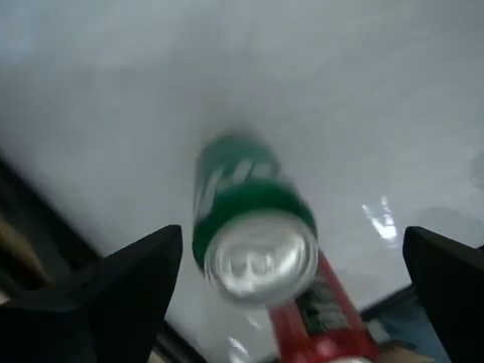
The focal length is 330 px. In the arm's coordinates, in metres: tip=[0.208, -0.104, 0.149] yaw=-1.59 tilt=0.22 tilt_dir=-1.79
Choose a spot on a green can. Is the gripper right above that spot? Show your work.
Green can: pixel (251, 237)
Spot straight below the gripper: (222, 133)
Error right in the picture ≈ -0.003 m
Error up in the picture ≈ -0.021 m
Picture right, in the arm's axes = (cos(yaw), sin(yaw)) = (cos(-1.59), sin(-1.59)) = (-0.019, -1.000)
Picture up, in the arm's axes = (-sin(yaw), cos(yaw)) = (1.000, -0.019)
Move = error right * picture right + error up * picture up = -0.003 * (-0.019, -1.000) + (-0.021) * (1.000, -0.019) = (-0.021, 0.003) m
New position = tip + move = (0.208, -0.104) + (-0.021, 0.003) = (0.187, -0.101) m
Distance to move = sqrt((-0.021)^2 + 0.003^2) = 0.021 m
Lined up (within 0.02 m)? 0.021 >= 0.02, so no
